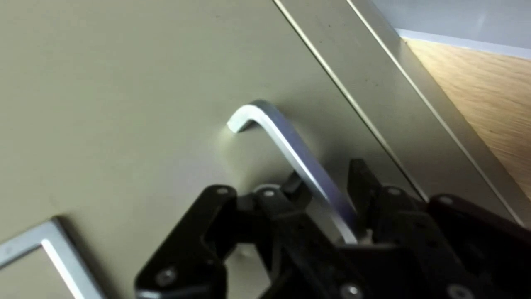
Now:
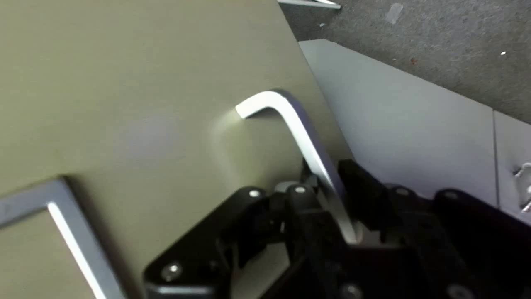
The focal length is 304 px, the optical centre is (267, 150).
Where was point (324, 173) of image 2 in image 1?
moved
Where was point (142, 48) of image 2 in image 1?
out of view
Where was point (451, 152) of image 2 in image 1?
out of view
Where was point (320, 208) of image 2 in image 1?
on the gripper
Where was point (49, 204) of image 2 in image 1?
moved
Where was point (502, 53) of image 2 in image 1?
out of view
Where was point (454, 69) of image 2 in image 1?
out of view
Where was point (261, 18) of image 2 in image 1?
out of view
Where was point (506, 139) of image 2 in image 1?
out of view
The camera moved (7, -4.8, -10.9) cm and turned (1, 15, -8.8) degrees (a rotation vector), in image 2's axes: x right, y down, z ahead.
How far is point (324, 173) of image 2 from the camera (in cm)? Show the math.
Same point in image 1: it moved, so can't triangulate
Depth ~ 14.4 cm
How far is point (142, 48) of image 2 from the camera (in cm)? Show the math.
Same point in image 1: out of view, so can't triangulate
Depth ~ 15.6 cm
